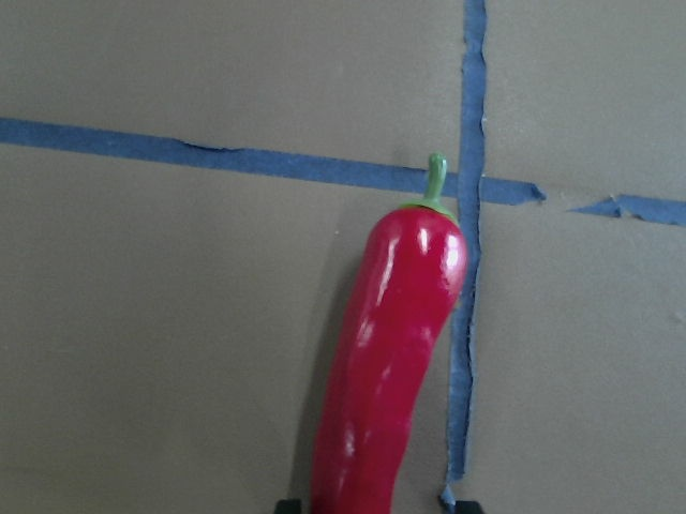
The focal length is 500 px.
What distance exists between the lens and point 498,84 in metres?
0.20

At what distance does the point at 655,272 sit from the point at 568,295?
0.119ft

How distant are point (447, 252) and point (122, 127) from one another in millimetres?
129

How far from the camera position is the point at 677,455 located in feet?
0.58

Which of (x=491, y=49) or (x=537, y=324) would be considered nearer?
(x=537, y=324)

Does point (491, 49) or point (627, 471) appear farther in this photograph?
point (491, 49)

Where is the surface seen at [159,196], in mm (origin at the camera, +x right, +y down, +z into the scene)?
(-68, -23, 183)

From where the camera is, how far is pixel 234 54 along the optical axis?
197 millimetres

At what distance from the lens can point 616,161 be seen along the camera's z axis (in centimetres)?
19.8

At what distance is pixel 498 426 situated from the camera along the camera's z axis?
6.85 inches

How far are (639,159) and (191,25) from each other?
0.613 ft

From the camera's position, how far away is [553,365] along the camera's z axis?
7.08 inches

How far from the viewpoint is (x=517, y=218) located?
0.19m

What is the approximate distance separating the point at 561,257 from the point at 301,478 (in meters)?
0.12

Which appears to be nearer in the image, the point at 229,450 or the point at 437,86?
the point at 229,450

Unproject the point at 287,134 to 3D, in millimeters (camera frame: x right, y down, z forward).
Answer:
(-21, -48, 191)

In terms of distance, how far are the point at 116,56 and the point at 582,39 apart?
19.0cm

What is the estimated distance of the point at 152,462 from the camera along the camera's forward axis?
0.16 meters

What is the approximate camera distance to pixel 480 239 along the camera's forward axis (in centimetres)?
18.8

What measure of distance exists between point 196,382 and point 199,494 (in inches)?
1.41

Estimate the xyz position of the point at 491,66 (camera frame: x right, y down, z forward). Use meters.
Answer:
(0.061, -0.079, 0.203)
